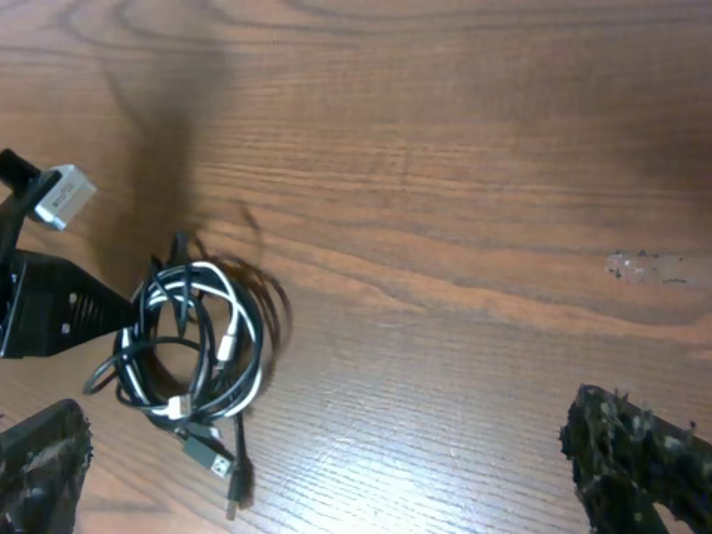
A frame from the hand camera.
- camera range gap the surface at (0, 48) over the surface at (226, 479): 18.8 cm
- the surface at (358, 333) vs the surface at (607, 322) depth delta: 4.7 cm
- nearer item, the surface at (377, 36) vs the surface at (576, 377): the surface at (576, 377)
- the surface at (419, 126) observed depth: 33.4 cm
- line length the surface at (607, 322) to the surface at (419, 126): 16.9 cm
